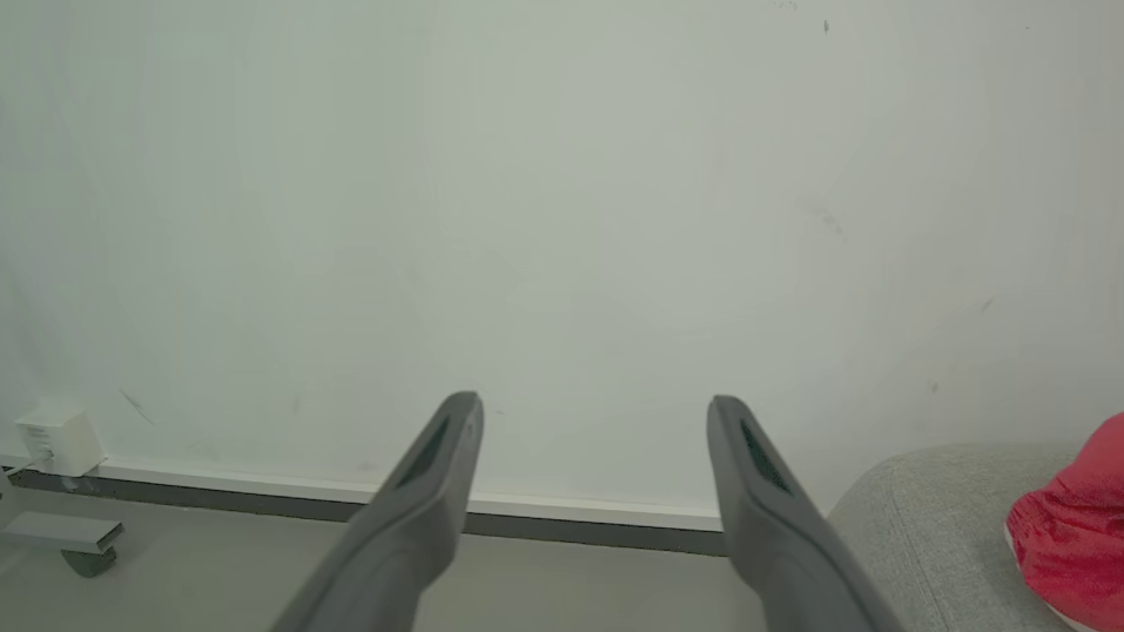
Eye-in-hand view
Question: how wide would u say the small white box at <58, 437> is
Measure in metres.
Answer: From the image, the width of the small white box at <58, 437> is estimated at 0.097 m.

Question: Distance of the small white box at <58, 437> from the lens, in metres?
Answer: The depth of the small white box at <58, 437> is 0.791 m.

